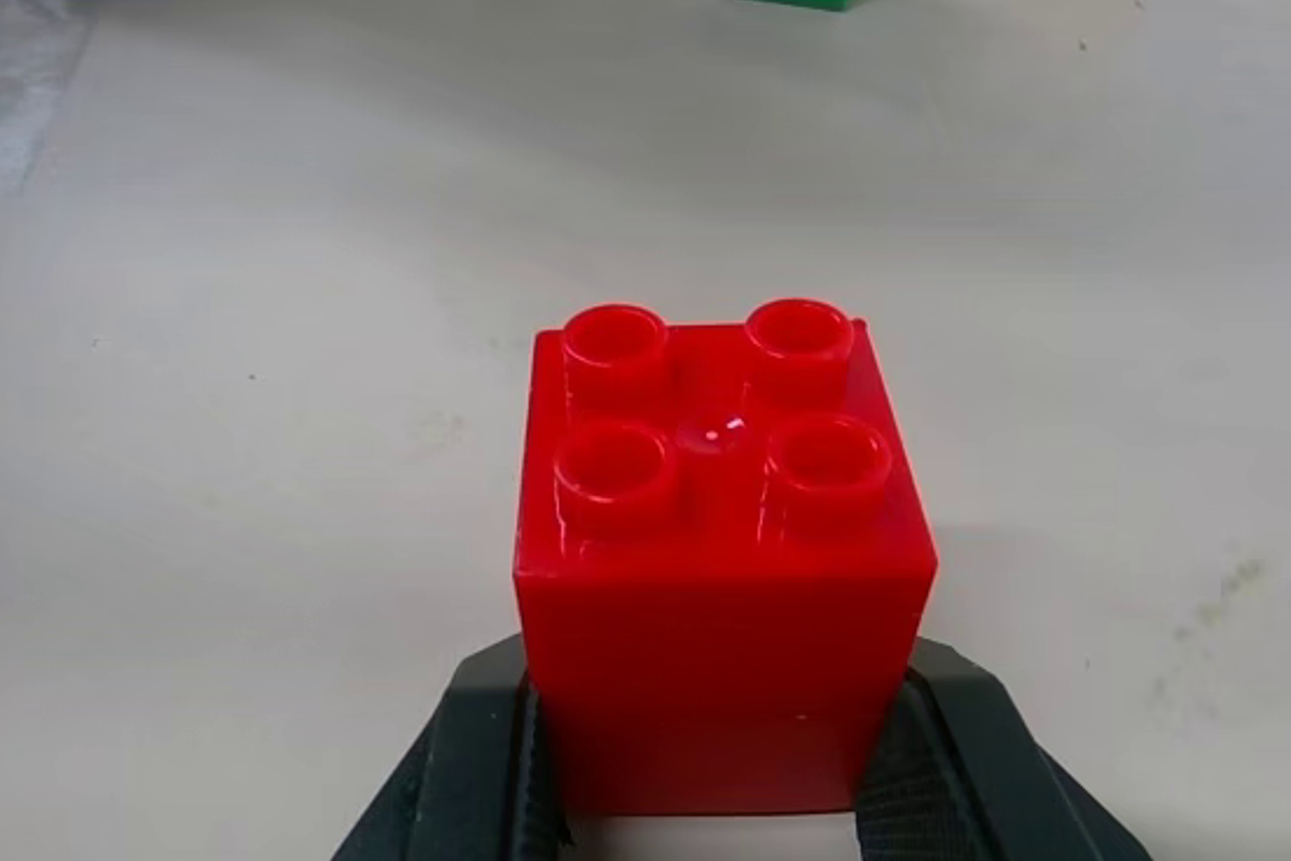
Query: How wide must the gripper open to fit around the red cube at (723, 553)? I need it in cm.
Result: 3.2 cm
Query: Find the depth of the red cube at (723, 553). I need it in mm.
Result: 69 mm
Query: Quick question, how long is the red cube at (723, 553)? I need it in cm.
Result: 4.7 cm
